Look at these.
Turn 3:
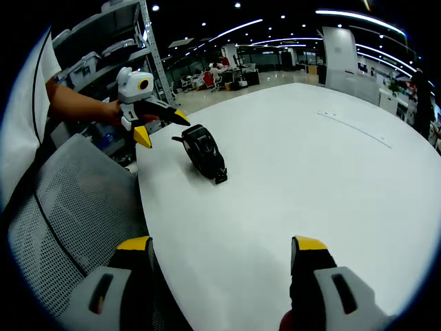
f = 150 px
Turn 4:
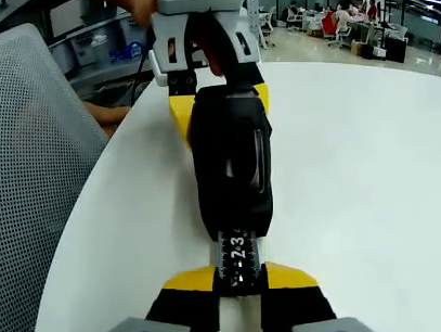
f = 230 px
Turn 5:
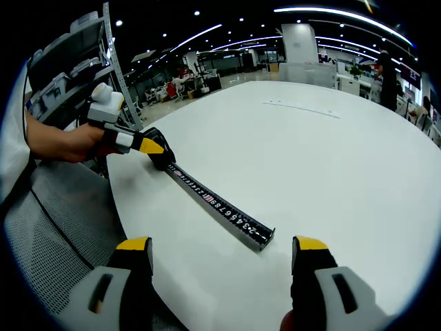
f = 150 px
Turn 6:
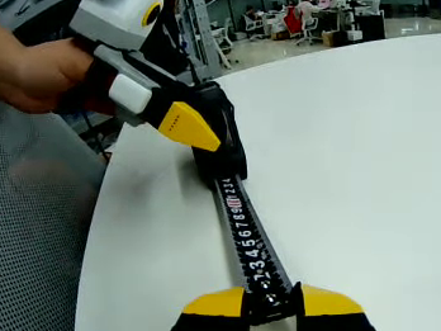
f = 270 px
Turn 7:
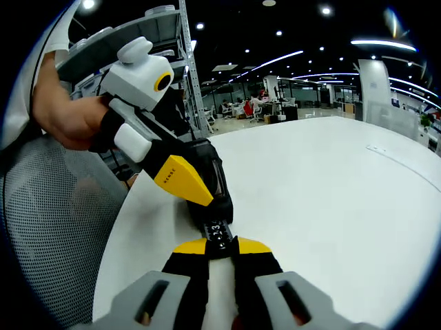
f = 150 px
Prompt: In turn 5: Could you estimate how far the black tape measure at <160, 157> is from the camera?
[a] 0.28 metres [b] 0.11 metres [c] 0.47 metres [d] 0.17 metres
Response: [a]

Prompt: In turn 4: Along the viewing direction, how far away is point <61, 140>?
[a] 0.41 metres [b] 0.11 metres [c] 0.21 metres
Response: [c]

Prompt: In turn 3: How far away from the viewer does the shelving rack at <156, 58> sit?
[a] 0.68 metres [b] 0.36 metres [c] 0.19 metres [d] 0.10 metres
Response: [a]

